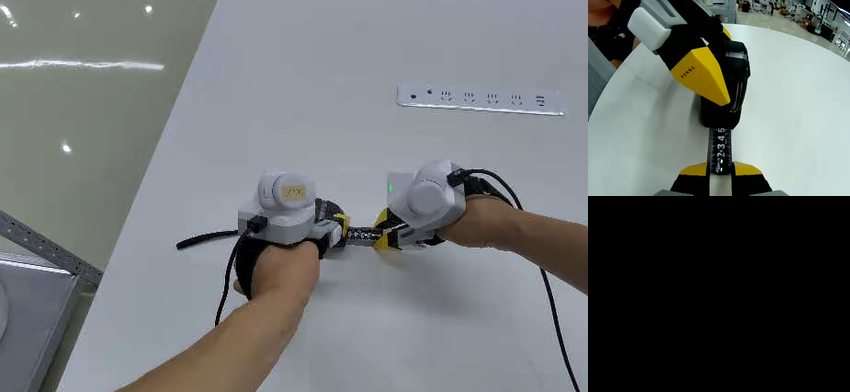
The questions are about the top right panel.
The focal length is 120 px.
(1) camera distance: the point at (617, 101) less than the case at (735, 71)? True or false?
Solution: False.
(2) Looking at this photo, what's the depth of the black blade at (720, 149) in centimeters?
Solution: About 11.5 cm.
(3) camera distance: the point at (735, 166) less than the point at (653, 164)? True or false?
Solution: True.
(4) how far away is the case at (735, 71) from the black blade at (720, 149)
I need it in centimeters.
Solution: About 7.7 cm.
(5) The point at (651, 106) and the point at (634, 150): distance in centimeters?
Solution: About 7.2 cm.
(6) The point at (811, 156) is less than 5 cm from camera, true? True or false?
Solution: False.
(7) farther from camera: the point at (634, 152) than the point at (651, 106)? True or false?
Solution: False.
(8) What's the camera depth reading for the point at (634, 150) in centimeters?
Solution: About 12.3 cm.
